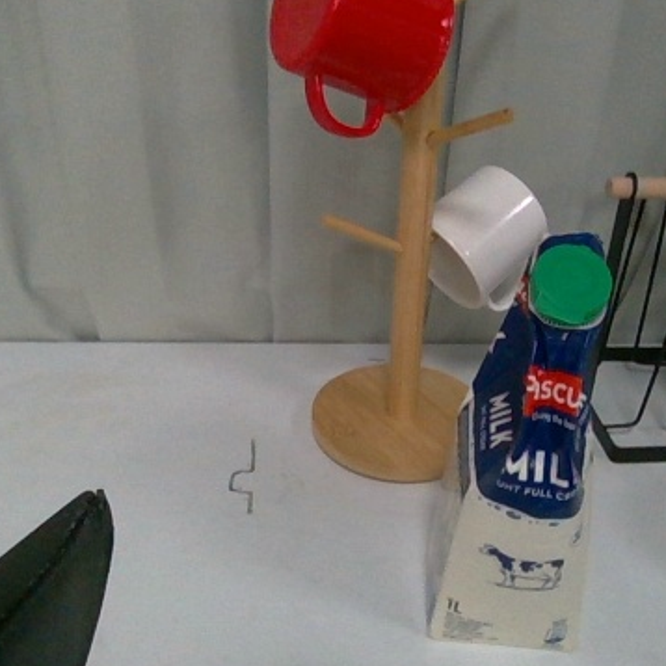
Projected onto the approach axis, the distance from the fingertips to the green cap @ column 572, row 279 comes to 171 mm.
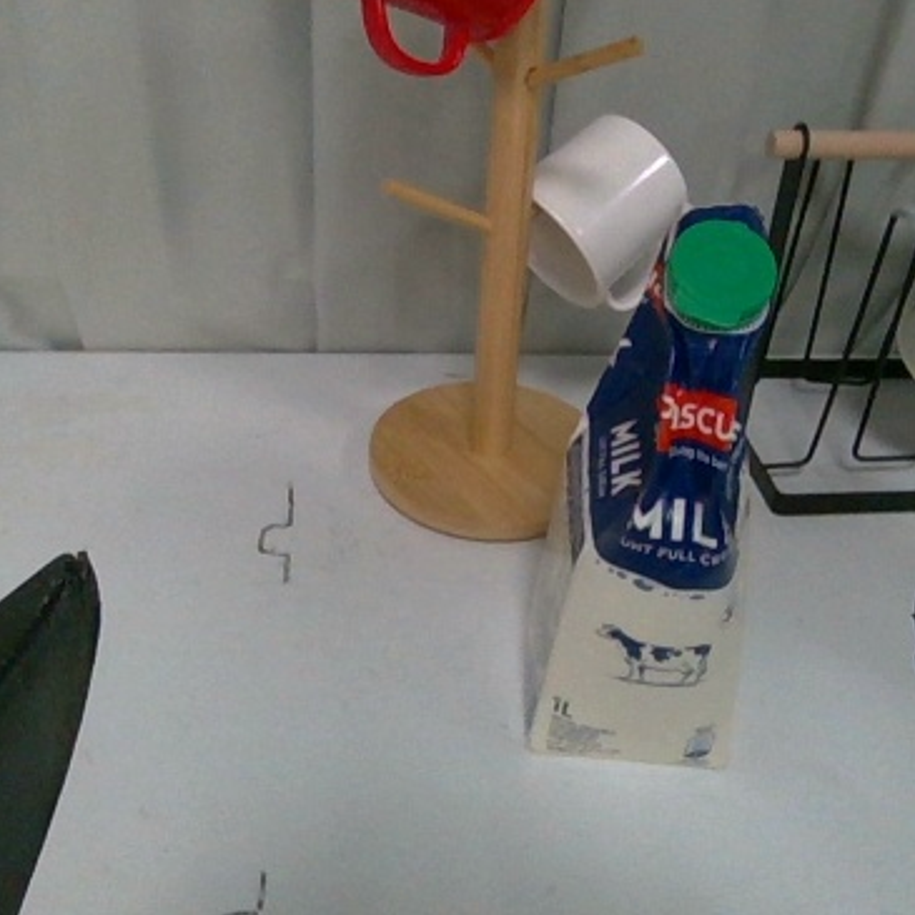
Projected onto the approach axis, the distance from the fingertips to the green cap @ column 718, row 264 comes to 173 mm.
